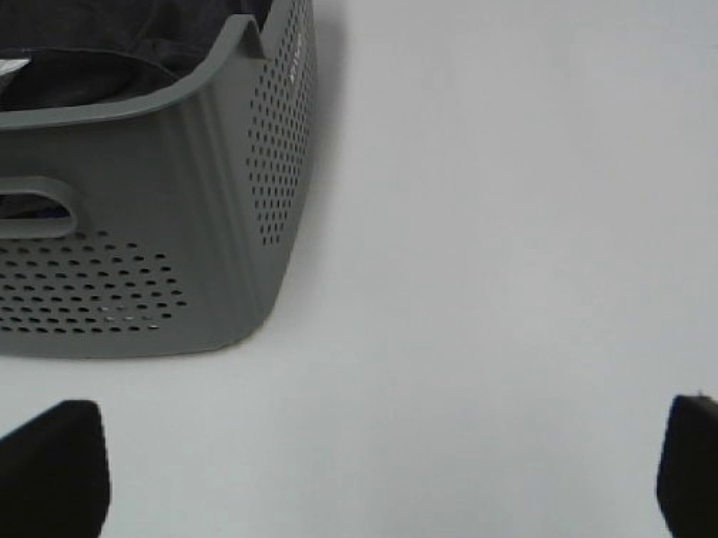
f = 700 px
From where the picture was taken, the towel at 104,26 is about 0.515 m away.
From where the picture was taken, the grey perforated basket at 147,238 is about 0.338 m away.
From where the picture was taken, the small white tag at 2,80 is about 0.403 m away.
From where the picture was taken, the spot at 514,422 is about 0.385 m away.
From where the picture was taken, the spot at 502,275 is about 0.452 m away.
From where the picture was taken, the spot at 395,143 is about 0.540 m away.
